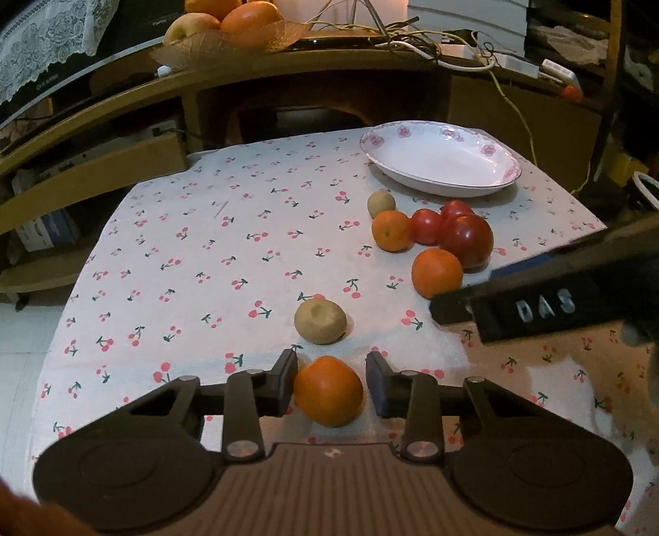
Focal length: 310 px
Suppose the fruit bowl at (x=209, y=49) moved straight down the image without any sideways drift. Would it end up in the right half of the frame?
no
After spinning the image a full circle, would the fruit bowl at (x=209, y=49) lie right or left of centre?
left
